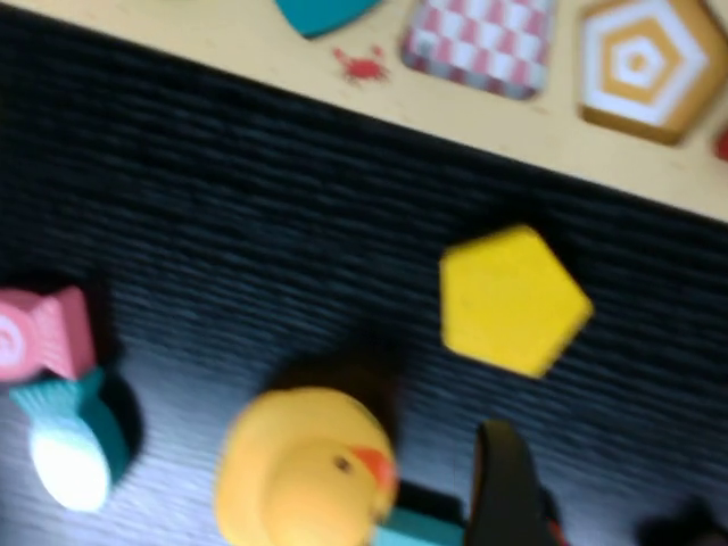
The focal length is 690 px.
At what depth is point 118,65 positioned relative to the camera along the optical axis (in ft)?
0.58

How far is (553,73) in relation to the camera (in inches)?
6.15

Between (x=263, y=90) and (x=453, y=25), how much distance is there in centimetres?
4.9

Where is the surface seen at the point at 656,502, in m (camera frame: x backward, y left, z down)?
(-0.187, -0.081, 0.060)

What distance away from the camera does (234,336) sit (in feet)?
0.64

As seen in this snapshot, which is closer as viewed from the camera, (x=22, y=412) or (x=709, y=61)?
(x=709, y=61)

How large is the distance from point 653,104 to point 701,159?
17mm

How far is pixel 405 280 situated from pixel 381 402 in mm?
37

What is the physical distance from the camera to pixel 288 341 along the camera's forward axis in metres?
0.19

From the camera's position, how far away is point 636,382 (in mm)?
178

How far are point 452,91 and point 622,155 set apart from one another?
4.2cm

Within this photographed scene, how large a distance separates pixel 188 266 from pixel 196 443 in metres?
0.06

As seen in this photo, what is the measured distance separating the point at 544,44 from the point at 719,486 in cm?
12.3

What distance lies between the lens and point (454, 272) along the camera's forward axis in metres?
0.17

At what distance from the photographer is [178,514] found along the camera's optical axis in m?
0.22

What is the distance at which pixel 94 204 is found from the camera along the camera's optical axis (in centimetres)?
19.0

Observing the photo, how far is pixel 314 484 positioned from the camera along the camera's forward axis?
18.0cm

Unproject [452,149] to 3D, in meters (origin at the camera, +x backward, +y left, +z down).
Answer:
(-0.169, -0.024, -0.032)

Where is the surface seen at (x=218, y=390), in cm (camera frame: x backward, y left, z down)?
(-20.3, 4.0, 3.2)
